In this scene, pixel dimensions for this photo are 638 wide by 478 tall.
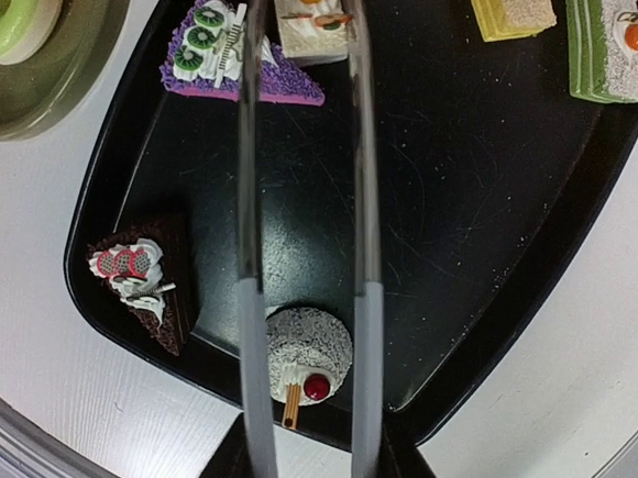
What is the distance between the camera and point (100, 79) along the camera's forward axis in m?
0.17

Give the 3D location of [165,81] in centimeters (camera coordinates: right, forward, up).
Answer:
(-6.5, 14.2, 6.7)

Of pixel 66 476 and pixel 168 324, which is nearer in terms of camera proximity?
pixel 168 324

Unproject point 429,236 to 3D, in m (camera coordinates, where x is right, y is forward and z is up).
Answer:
(0.058, 0.192, 0.001)

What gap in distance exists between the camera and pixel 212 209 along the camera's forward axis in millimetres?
192

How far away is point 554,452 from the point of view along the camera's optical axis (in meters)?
0.24

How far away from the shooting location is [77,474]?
26.3cm

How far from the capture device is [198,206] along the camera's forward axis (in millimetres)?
192

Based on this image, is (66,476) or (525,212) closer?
(525,212)

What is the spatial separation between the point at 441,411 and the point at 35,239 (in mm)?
279

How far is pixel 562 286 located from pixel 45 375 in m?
0.38

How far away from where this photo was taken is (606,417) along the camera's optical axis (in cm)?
23.1

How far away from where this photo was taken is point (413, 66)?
0.551ft

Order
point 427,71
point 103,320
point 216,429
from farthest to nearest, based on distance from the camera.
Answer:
point 216,429 > point 103,320 > point 427,71

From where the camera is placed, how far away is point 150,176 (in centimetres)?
18.8

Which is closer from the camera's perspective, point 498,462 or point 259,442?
point 259,442

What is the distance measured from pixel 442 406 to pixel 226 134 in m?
0.19

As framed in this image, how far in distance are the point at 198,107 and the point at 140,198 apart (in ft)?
0.20

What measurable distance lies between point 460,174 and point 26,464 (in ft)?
1.54

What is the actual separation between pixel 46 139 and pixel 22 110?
0.02 metres

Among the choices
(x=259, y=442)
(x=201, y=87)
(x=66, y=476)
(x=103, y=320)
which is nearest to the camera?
(x=259, y=442)

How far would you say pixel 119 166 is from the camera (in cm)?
17.6

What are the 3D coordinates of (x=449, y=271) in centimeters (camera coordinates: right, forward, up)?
(7.1, 19.7, -1.8)
